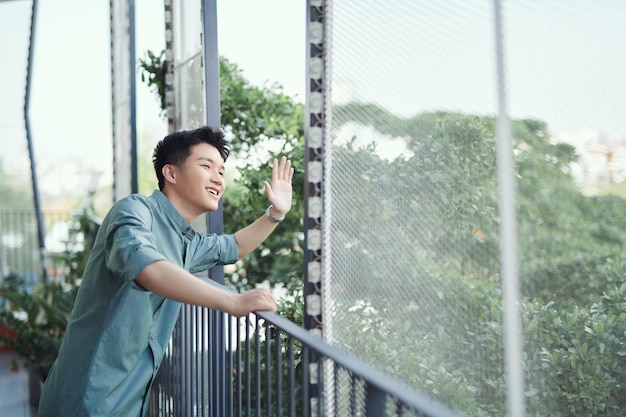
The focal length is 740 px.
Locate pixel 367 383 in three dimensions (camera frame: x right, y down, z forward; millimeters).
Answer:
(86, 275, 1159)

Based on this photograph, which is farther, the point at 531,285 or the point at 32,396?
the point at 32,396

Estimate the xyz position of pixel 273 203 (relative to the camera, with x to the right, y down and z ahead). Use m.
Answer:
(-0.12, -0.01, 2.16)

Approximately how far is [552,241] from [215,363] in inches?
42.4

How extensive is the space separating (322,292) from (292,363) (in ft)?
1.30

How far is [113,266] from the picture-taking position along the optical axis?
5.38 feet

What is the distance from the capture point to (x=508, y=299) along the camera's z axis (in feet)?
4.01

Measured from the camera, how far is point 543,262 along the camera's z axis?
1503 mm

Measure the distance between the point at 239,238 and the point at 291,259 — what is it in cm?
202

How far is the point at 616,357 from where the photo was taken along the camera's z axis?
5.99 feet

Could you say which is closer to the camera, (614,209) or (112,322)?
(614,209)

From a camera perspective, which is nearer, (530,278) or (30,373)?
(530,278)

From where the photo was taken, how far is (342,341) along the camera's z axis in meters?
1.90

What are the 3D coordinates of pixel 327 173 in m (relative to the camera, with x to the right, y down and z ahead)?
(0.04, -0.09, 1.95)

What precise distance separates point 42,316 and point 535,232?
4.36 meters

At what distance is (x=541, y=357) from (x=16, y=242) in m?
6.73

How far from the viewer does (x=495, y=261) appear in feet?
4.84

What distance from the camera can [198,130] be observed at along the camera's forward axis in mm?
2176

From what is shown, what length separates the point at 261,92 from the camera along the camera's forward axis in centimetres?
415

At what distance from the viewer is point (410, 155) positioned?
5.29 ft

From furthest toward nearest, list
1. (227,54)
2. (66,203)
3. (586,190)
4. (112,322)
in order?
(66,203) > (227,54) > (112,322) > (586,190)

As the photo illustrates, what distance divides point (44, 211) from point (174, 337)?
534cm

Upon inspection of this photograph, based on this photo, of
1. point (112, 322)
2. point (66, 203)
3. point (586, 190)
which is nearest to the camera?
point (586, 190)
